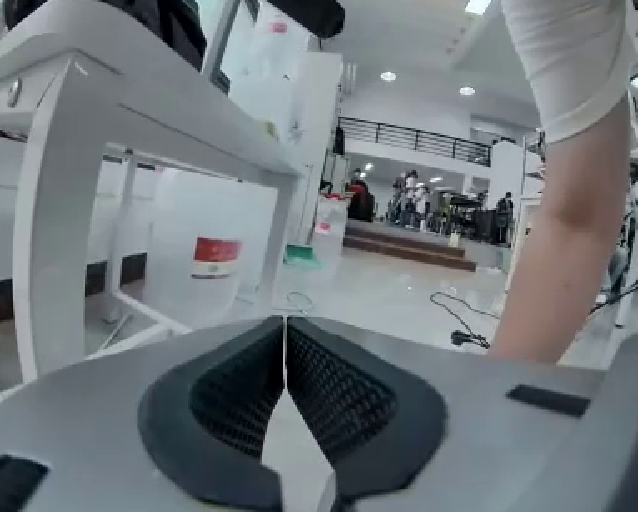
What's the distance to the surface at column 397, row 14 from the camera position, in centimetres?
Looks like 217.7 centimetres.
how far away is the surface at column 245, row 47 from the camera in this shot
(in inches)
I'd estimate 59.1 inches.
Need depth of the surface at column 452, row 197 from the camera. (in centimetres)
472.0 centimetres or so.
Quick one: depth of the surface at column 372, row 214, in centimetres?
Around 390.4 centimetres.
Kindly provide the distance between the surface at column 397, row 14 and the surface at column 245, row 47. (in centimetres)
approx 216.8 centimetres
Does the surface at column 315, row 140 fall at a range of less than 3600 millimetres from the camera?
Yes
